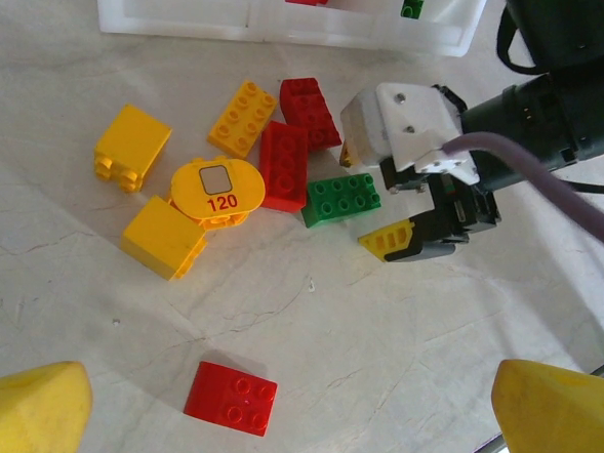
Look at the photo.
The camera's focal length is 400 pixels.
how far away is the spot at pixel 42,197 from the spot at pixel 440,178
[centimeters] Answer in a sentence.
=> The Euclidean distance from the spot at pixel 440,178 to the spot at pixel 42,197 measures 24.5 centimeters.
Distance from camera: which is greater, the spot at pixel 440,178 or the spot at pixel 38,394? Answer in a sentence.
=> Measured from the camera, the farther of the spot at pixel 440,178 and the spot at pixel 38,394 is the spot at pixel 440,178.
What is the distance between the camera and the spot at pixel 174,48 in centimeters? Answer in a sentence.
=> The spot at pixel 174,48 lies at roughly 31.1 centimeters from the camera.
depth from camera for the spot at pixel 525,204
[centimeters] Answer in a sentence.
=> The camera sees the spot at pixel 525,204 at a depth of 45.5 centimeters.
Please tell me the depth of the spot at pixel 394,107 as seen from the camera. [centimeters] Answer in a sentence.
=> Along the camera's viewing axis, the spot at pixel 394,107 is 21.8 centimeters out.
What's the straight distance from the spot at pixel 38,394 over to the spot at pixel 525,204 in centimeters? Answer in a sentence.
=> A straight line from the spot at pixel 38,394 to the spot at pixel 525,204 would be 48.8 centimeters long.
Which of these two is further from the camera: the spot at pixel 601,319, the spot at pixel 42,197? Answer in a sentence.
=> In terms of distance to the camera, between the spot at pixel 601,319 and the spot at pixel 42,197 the larger belongs to the spot at pixel 601,319.
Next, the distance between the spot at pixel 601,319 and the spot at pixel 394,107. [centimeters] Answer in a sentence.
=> A string stretched from the spot at pixel 601,319 to the spot at pixel 394,107 would measure 40.4 centimeters.
